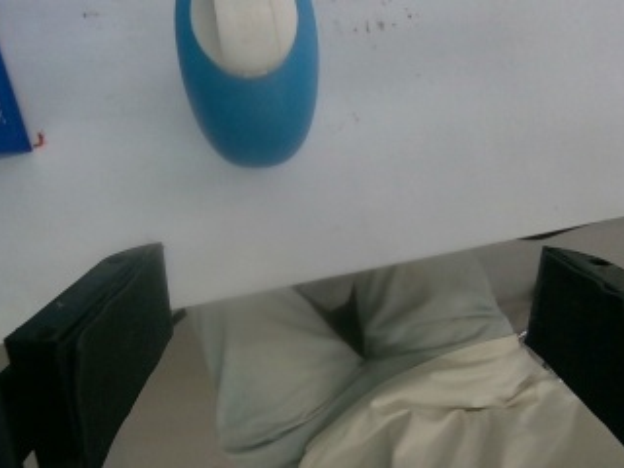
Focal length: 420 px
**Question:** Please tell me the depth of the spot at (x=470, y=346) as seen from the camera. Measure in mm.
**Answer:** 497 mm, roughly.

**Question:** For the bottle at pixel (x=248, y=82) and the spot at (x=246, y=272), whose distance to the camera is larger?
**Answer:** The spot at (x=246, y=272) sits farther back.

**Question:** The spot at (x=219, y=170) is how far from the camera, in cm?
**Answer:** 31.9 cm from the camera.

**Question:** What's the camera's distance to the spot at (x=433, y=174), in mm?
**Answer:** I'd say 339 mm.

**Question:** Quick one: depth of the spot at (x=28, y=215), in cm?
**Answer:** Somewhere near 31.1 cm.

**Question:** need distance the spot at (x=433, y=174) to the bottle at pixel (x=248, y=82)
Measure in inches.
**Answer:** Around 9.2 in.

